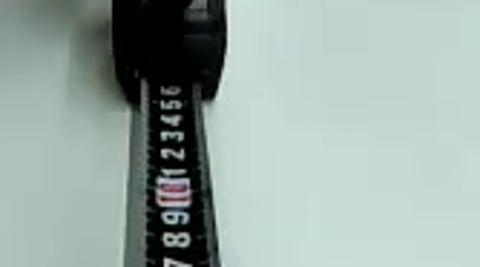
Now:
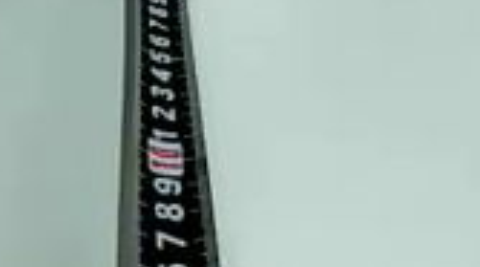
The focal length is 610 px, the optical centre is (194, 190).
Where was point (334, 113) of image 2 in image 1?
out of view
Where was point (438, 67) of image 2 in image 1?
out of view
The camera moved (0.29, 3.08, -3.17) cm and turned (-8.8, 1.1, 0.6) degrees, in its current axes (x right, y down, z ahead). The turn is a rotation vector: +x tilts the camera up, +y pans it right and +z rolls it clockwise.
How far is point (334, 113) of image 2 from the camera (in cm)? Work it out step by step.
Same point in image 1: out of view, so can't triangulate
Estimated depth ≈ 20.4 cm
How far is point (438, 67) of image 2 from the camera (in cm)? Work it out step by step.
Same point in image 1: out of view, so can't triangulate
Estimated depth ≈ 22.3 cm
